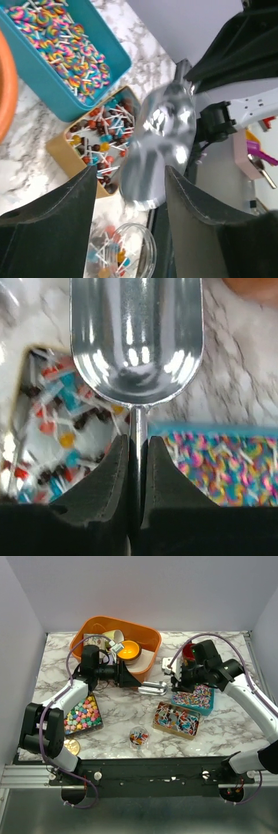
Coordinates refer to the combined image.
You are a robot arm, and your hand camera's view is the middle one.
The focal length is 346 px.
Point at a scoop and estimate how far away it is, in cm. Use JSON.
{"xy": [136, 292], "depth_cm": 13.4}
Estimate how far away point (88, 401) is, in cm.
33.6
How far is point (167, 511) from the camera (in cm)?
3.4
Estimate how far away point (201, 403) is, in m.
0.371
